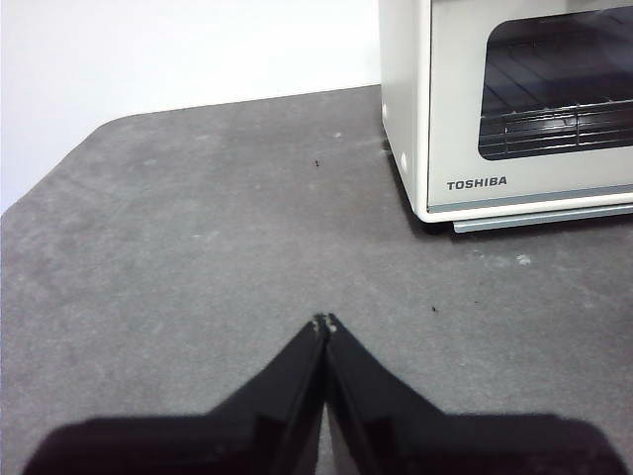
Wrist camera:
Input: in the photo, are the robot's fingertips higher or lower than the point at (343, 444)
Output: higher
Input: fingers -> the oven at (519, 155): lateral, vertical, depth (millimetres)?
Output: right: 133 millimeters / up: 16 millimeters / forward: 204 millimeters
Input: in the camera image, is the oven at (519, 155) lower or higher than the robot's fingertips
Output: higher
